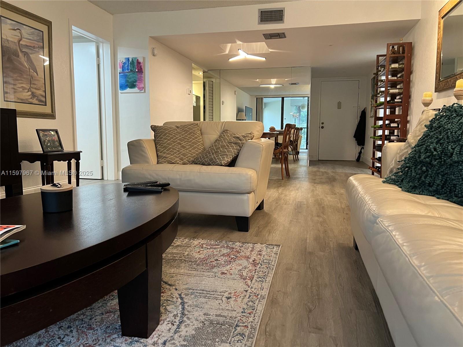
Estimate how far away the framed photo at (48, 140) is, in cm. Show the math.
Edge pixels: (36, 129), (63, 150)
Real size ≈ 37.9 cm
Size in pixels = √((63 − 36)² + (150 − 129)²) = 34 px
Focal length ≈ 350 px
Distance = focal length × real size ÷ size in pixels = 350 × 37.9 ÷ 34 = 390.1 cm
